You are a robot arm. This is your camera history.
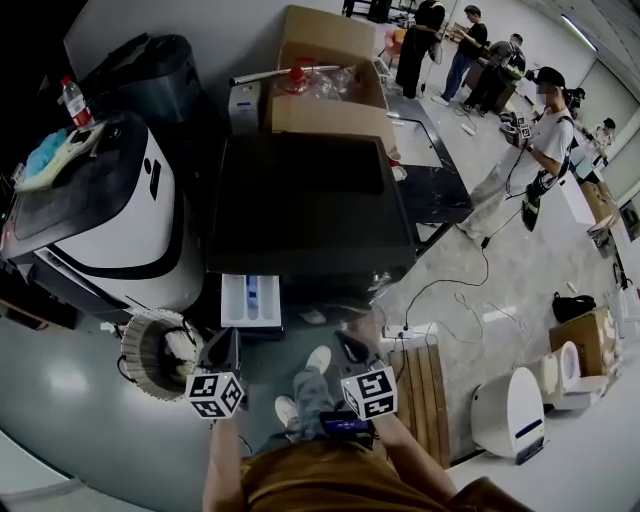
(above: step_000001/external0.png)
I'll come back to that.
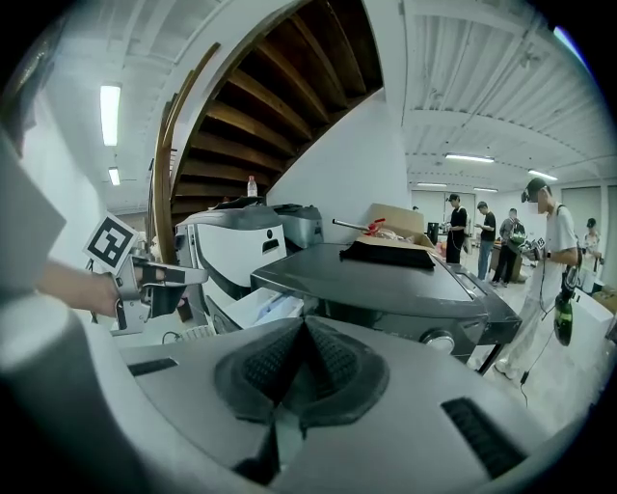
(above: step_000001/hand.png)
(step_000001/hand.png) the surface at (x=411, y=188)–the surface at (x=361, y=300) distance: 247 inches.
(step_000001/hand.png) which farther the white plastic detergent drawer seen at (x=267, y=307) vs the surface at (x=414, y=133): The surface at (x=414, y=133).
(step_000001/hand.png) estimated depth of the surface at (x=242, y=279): 26 inches.
